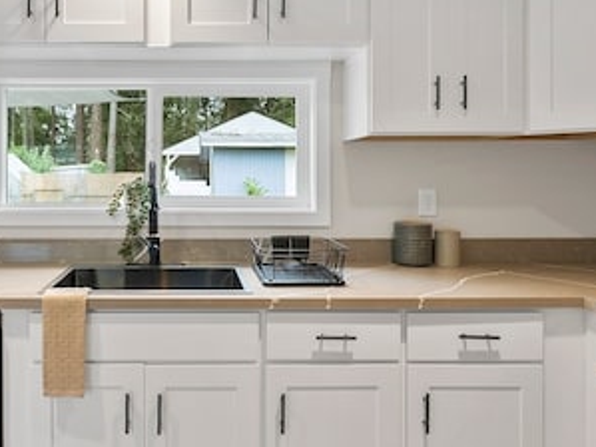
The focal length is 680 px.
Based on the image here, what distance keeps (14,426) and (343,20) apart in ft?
6.06

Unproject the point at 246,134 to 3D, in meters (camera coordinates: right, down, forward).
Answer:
(-0.24, -0.40, 3.07)

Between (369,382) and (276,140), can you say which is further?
(276,140)

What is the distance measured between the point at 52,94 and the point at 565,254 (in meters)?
2.33

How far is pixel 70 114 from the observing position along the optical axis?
2930 millimetres

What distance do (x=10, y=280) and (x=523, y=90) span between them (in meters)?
2.03

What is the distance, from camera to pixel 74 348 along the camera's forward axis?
2108 millimetres

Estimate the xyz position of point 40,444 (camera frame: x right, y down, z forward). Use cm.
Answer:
(-84, 72, 216)

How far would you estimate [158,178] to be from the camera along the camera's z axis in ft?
9.61

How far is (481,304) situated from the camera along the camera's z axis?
2.35m

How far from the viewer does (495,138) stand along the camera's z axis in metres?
2.87

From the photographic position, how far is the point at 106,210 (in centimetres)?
288

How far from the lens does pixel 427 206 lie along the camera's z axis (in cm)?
309

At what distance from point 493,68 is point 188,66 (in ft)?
3.99

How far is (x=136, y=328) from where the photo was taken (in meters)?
2.19

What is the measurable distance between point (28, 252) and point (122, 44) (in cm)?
100

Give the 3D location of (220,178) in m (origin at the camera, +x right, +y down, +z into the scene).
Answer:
(-0.36, -0.20, 3.05)

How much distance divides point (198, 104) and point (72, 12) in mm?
761

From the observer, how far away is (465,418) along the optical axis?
239 cm

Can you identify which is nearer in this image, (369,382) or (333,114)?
(369,382)
